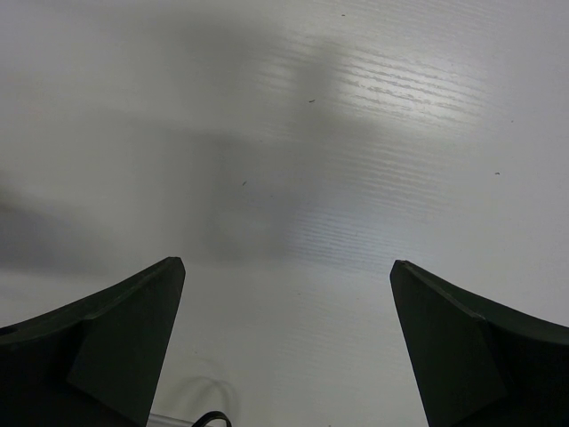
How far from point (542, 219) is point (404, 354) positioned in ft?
0.45

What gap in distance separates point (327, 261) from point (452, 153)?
107 millimetres

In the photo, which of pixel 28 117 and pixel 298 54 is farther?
pixel 28 117

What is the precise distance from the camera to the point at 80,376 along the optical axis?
0.255ft

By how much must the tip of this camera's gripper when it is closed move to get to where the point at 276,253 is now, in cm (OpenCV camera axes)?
(-0.8, 0.4, 9.8)

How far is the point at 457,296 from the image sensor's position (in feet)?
0.33

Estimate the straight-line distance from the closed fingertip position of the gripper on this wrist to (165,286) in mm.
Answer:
48

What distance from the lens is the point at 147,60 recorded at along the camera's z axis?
206mm

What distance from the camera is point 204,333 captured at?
0.28 meters

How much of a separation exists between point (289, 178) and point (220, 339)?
0.14 metres

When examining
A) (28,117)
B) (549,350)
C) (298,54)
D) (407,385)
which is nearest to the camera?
(549,350)

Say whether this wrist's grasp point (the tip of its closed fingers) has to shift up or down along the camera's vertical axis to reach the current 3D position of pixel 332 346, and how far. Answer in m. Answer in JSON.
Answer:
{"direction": "down", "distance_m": 0.079}

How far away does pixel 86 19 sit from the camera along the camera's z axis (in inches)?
7.88

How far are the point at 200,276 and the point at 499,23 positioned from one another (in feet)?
0.80

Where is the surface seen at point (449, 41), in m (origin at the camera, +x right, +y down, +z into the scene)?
(0.087, -0.097, 0.191)

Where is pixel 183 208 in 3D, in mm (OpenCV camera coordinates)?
(-74, -6, 240)

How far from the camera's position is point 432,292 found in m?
0.11

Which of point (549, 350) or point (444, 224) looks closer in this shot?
point (549, 350)

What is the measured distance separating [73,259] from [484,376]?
27.7 centimetres

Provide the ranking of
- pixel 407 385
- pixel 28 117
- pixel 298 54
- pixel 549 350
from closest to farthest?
pixel 549 350 < pixel 298 54 < pixel 28 117 < pixel 407 385

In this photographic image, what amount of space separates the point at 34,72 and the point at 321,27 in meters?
0.18

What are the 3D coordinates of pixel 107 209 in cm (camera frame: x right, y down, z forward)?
(-12.9, -0.6, 24.4)

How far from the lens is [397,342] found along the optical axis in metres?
0.27

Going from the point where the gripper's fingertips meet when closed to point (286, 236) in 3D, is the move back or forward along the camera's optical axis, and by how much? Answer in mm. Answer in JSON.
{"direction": "forward", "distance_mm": 93}

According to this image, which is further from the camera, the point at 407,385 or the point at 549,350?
the point at 407,385

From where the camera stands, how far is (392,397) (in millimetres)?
288

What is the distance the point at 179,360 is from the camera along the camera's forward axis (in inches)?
11.46
